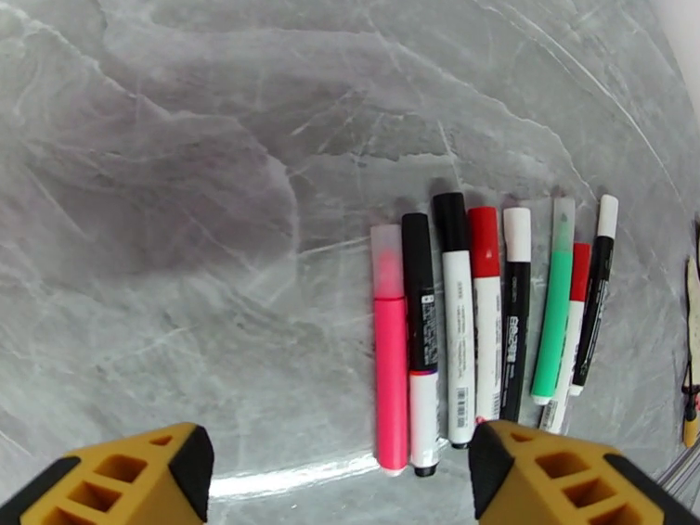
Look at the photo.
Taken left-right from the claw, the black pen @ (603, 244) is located eighteen centimetres right.
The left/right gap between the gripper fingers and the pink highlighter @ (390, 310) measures two centimetres right.
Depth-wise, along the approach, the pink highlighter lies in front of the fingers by ten centimetres.
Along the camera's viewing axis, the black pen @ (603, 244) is twenty-three centimetres out.
